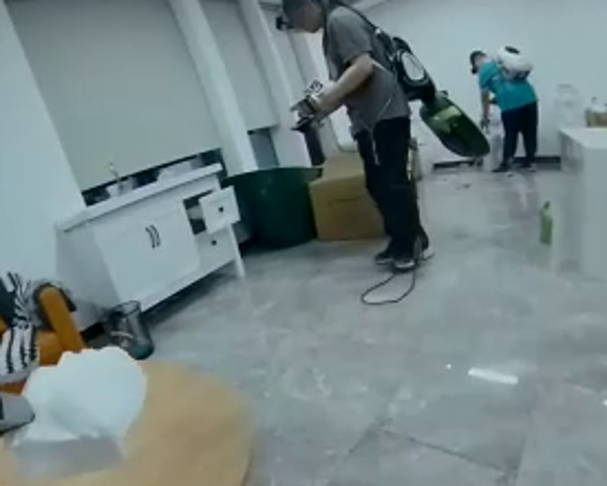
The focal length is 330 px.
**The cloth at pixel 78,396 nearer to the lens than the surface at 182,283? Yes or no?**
yes

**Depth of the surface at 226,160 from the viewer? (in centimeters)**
roughly 316.5 centimeters

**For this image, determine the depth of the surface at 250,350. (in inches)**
roughly 53.7 inches

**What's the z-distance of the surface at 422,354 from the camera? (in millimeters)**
roughly 1174 millimeters

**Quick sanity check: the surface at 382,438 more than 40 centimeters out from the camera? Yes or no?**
yes

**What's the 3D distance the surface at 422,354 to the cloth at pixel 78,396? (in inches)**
roughly 46.2 inches

